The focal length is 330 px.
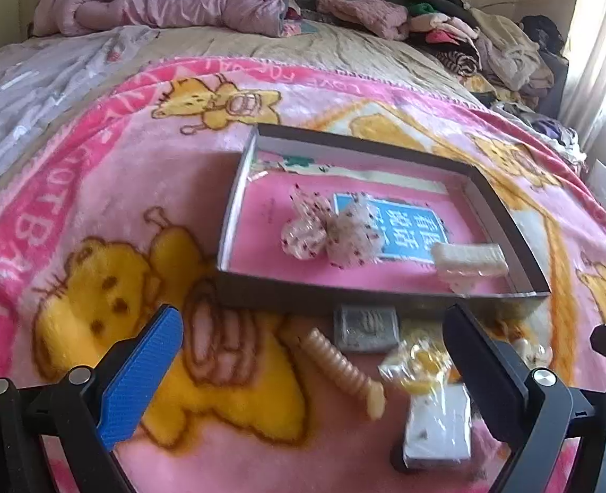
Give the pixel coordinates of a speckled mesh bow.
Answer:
(332, 229)

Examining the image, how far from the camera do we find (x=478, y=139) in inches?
23.32

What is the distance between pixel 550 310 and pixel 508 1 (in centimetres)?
262.8

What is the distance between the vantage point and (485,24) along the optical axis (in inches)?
53.21

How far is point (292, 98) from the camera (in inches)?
20.84

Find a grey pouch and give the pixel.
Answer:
(367, 328)

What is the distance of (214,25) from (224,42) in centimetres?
28.9

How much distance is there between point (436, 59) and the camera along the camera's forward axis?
134.9 centimetres

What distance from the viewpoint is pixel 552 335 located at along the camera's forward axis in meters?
0.256

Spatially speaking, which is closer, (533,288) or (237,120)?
(533,288)

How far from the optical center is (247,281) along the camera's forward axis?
213 millimetres

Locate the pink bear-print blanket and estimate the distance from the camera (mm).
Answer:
[99, 221], 264 mm

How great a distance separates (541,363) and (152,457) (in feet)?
0.972

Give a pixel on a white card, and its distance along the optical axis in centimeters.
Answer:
(439, 428), 16.5 centimeters

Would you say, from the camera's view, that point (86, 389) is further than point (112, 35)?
No

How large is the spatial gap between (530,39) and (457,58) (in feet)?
2.413

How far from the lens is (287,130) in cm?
37.3

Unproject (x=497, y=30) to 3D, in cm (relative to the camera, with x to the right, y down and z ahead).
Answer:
(111.5, -121.0, 131.4)

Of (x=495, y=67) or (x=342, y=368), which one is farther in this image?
(x=495, y=67)

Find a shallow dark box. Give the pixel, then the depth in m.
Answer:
[364,293], 0.220 m

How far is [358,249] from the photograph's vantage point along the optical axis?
0.245m

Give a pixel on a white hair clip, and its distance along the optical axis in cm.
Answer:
(470, 258), 26.1 cm

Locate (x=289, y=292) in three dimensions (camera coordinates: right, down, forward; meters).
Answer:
(-0.009, 0.031, 0.219)
